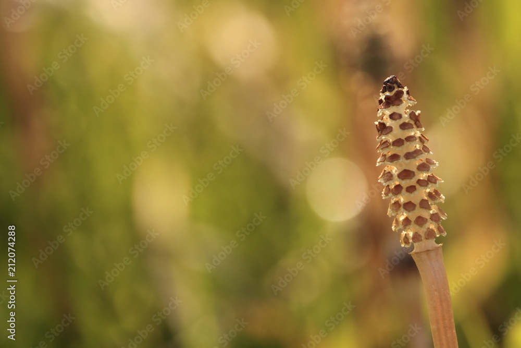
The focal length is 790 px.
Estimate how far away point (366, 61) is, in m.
0.191
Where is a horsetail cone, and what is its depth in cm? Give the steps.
Position in the image: (408, 169)
Opposite edges: (389, 76), (423, 249)
Size in pixels = √((423 − 389)² + (249 − 76)²) = 176 px
True size ≈ 3.0 cm
Distance from the camera = focal length × true size / size in pixels = 790 × 3.0 / 176 = 13.5 cm
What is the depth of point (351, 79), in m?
0.195
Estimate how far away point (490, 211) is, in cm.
19.9
